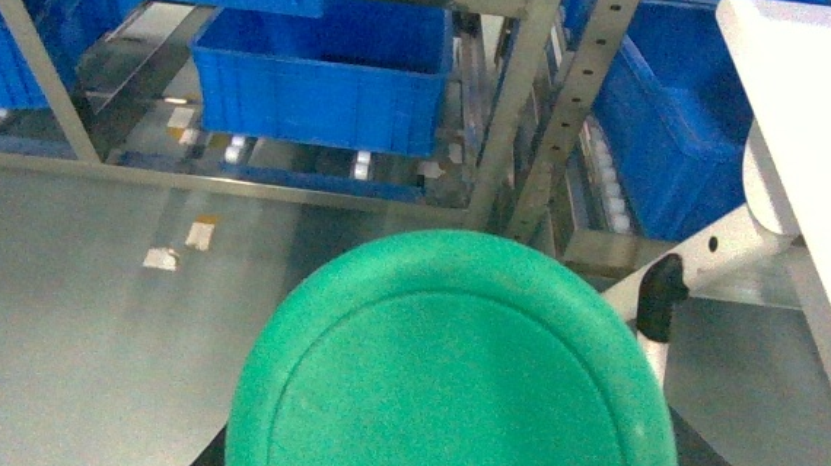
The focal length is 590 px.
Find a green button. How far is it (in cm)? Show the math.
Location: (452, 393)
Edges: (241, 376), (653, 376)
Apparent span = 653 − 241 = 412 px
Actual span ≈ 4.6 cm
Distance = focal length × actual span ÷ apparent span = 590 × 4.6 ÷ 412 = 6.6 cm
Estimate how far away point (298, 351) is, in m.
0.065
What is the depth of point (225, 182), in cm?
98.6
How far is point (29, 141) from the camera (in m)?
1.012
